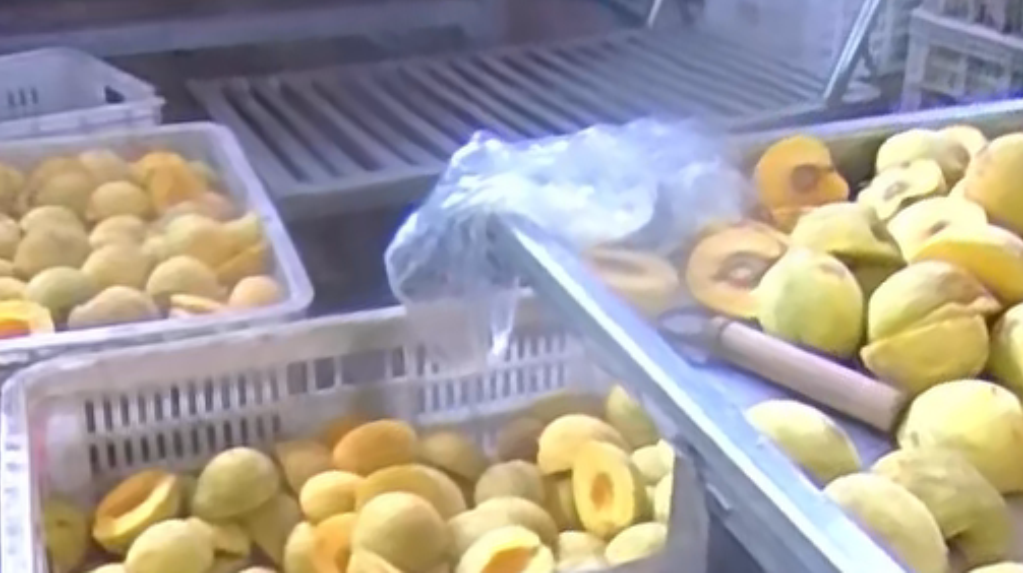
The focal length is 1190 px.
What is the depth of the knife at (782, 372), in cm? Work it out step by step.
Edges: (668, 311), (899, 415)
True size across the view ≈ 13.7 cm
Apparent size = √((899 - 668)² + (415 - 311)²) = 253 px
Depth = focal length × true size / apparent size = 1190 × 13.7 / 253 = 64.4 cm
